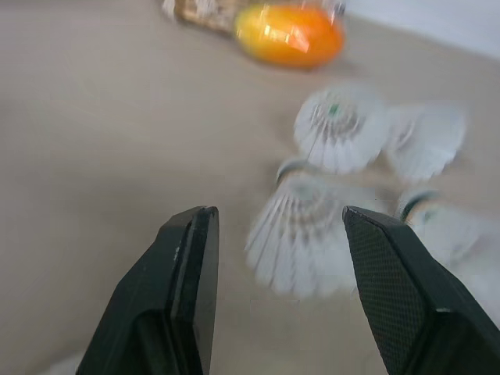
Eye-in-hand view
teleop here, will the white shuttlecock at (341, 134) fit between the pads at 90 mm open? Answer in JSON.
Answer:
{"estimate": true}
Please report the distance between the lens and the white shuttlecock at (341, 134). Answer in millimetres. Answer in JSON.
Answer:
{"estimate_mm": 208}
